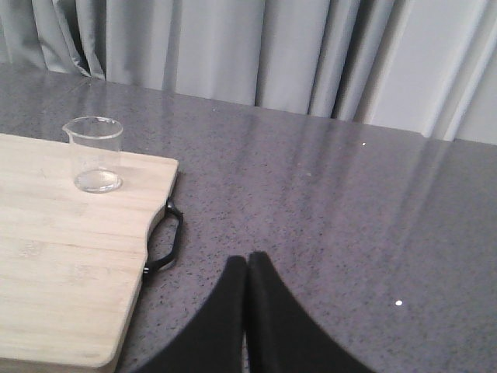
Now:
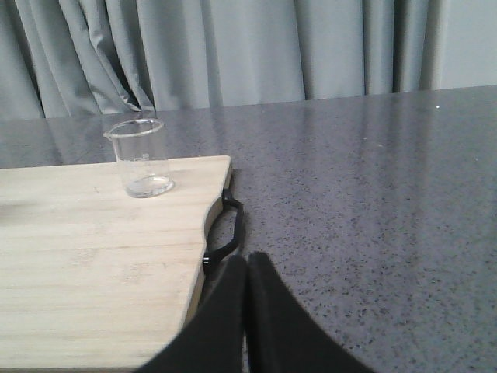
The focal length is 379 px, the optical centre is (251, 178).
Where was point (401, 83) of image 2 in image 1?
[340, 110]
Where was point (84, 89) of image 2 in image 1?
[32, 40]
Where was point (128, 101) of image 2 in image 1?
[79, 64]
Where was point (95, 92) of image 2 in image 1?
[43, 46]
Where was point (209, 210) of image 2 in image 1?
[152, 219]
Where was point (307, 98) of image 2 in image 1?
[256, 104]
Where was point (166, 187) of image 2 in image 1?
[114, 185]
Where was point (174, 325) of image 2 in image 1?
[115, 331]
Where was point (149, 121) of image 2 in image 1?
[110, 121]
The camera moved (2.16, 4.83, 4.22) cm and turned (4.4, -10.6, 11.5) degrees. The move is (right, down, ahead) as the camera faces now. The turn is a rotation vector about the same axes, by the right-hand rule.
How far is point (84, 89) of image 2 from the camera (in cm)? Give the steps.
Match in image 1: (32, 40)
Lens distortion: small
Without the rotation = (32, 40) rotated by (-4.4, 10.6, -11.5) degrees = (103, 117)
Disparity in y = 117 - 89 = 28 px
Pixels from centre = 117 - 178 = -61 px
Depth = (focal length * move down - pixels from centre * move ahead) / disparity = (379 * 4.83 - (-61) * 4.22) / 28 = (1830.57 - (-257.42)) / 28 = 2087.99 / 28 = 74.6 cm
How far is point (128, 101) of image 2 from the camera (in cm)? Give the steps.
Match in image 1: (79, 64)
Lens distortion: small
Without the rotation = (79, 64) rotated by (-4.4, 10.6, -11.5) degrees = (145, 128)
Disparity in y = 128 - 101 = 27 px
Pixels from centre = 128 - 178 = -50 px
Depth = (focal length * move down - pixels from centre * move ahead) / disparity = (379 * 4.83 - (-50) * 4.22) / 27 = (1830.57 - (-211)) / 27 = 2041.57 / 27 = 75.6 cm
